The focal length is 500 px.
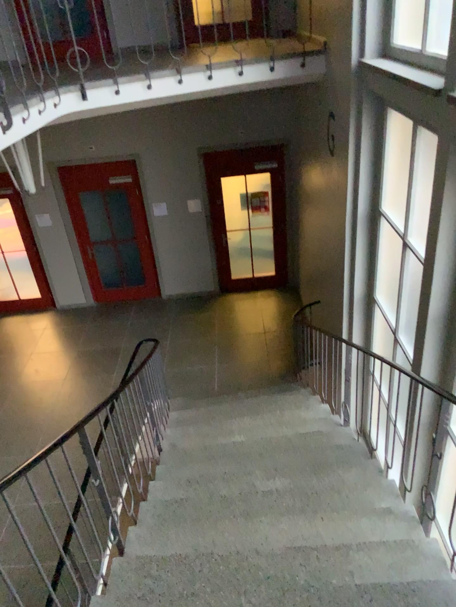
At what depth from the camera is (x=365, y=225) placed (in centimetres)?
438

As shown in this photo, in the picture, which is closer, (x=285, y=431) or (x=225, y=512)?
(x=225, y=512)

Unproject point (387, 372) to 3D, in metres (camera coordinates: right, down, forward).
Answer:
(1.07, 0.50, 3.34)

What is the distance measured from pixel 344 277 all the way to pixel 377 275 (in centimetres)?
40

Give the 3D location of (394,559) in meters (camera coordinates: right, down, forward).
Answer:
(0.79, 1.24, 2.38)

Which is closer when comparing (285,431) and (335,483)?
(335,483)

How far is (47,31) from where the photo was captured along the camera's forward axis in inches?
150

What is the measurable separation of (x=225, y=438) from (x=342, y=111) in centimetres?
293

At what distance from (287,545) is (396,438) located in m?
1.06

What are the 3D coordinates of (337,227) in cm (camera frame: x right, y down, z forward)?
(105, -66, 478)

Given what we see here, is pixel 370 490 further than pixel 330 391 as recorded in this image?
No

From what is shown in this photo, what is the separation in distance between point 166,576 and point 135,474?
0.75m

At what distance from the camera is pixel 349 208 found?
4473mm

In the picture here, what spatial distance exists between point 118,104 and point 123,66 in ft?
1.05

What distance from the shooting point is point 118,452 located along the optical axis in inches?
117

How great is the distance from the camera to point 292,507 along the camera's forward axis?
297 centimetres

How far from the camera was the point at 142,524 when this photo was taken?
295 centimetres

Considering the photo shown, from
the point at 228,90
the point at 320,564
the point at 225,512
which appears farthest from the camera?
the point at 228,90

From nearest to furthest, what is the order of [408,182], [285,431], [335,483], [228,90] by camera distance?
[335,483]
[408,182]
[285,431]
[228,90]

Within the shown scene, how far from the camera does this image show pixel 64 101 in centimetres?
410

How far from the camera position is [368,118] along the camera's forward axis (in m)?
3.98

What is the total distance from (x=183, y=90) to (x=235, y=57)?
56 cm

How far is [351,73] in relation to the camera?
12.7ft
